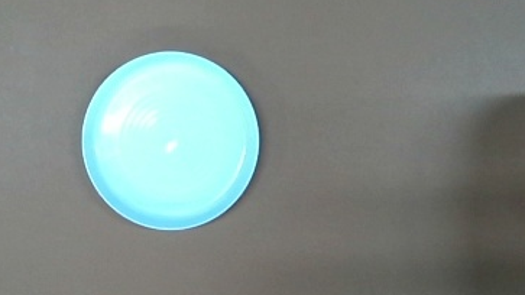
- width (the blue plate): 0.185 m
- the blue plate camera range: 0.599 m
